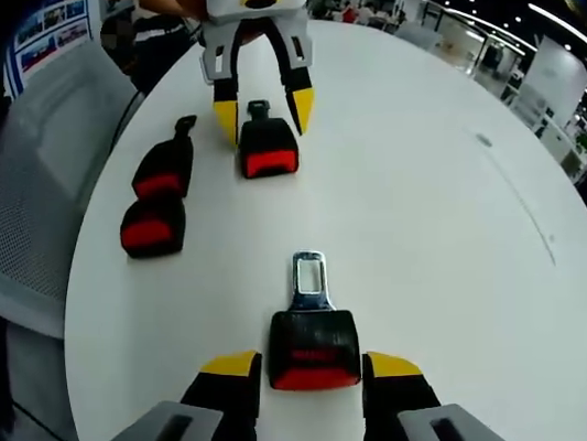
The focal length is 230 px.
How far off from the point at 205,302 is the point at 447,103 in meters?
0.57

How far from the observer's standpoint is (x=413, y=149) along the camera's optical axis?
0.26m

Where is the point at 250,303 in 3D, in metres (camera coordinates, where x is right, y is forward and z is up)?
(-0.030, 0.151, -0.056)

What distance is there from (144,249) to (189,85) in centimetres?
36.9

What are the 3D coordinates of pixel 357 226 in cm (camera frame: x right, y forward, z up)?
(5.3, 18.9, -0.5)

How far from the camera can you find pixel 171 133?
267 millimetres

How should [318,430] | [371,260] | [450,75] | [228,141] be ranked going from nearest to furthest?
[318,430], [371,260], [228,141], [450,75]

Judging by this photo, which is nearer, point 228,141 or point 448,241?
point 448,241

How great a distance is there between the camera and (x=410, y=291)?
0.16 meters

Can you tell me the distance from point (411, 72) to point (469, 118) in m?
0.23

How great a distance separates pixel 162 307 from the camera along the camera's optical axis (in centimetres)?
14.5

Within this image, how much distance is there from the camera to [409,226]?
0.19 metres

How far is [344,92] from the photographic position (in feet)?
1.13

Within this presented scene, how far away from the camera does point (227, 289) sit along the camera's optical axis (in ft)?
0.51

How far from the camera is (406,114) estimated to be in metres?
0.32

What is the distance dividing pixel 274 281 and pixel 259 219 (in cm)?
5.5

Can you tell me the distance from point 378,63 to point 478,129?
31.7 cm

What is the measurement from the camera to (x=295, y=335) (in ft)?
0.37

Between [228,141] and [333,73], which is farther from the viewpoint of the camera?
[333,73]

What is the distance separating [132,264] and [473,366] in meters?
0.30

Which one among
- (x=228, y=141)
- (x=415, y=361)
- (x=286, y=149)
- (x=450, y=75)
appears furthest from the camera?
(x=450, y=75)

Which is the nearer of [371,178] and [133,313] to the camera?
[133,313]

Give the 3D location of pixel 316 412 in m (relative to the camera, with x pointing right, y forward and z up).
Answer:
(0.013, 0.109, -0.119)
